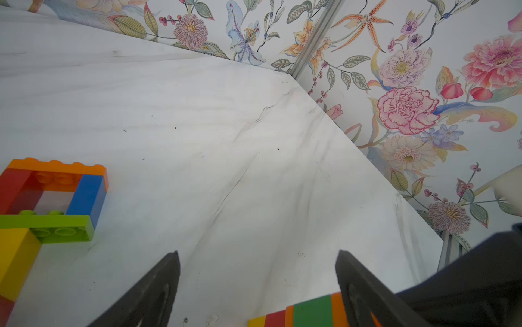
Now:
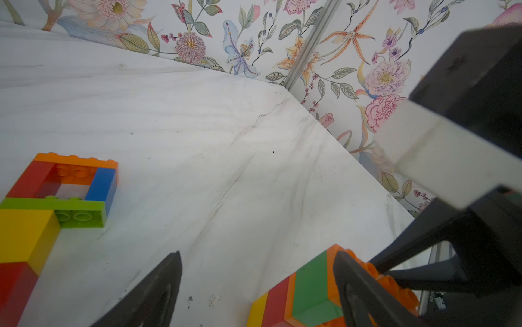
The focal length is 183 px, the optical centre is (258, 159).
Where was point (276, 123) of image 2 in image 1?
[282, 117]
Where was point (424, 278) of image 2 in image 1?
moved
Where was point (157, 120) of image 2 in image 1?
[153, 114]
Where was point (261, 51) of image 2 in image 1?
[267, 35]
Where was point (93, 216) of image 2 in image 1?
[77, 231]
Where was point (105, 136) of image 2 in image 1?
[95, 135]
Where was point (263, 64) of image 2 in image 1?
[269, 51]
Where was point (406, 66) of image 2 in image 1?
[426, 55]
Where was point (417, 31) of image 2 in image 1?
[442, 15]
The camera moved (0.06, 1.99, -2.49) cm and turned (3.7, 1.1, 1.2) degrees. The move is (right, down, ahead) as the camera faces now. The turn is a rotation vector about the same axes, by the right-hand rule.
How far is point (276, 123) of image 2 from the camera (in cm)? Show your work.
Same point in image 1: (282, 117)
Lens distortion: small
With the camera's turn undone = (282, 117) rotated by (-3.7, -1.1, -1.2) degrees = (277, 129)
Shift in y = 129 − 123 = 6 px, too small to triangulate
Depth ≈ 52.8 cm
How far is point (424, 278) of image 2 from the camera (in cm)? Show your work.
Same point in image 1: it moved, so can't triangulate
Depth ≈ 12.0 cm
